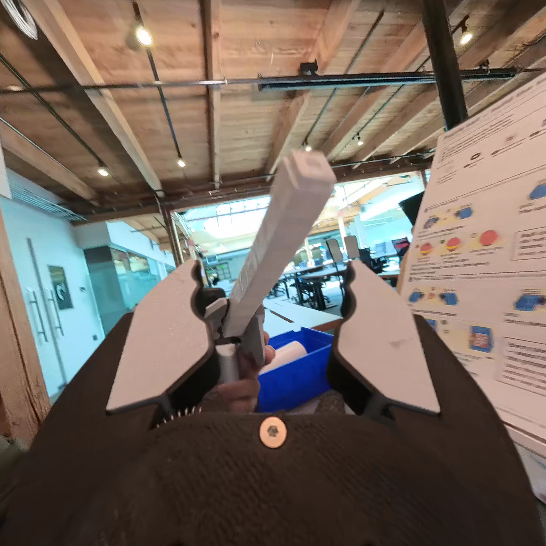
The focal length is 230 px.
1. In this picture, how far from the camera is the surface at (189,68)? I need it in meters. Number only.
2.595
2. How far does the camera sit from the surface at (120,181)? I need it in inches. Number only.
179.2
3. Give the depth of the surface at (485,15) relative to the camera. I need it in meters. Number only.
2.873
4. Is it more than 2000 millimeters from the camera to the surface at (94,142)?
Yes.
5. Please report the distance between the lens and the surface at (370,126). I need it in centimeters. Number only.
485.0
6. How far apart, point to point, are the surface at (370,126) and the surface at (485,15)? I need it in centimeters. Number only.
206.9
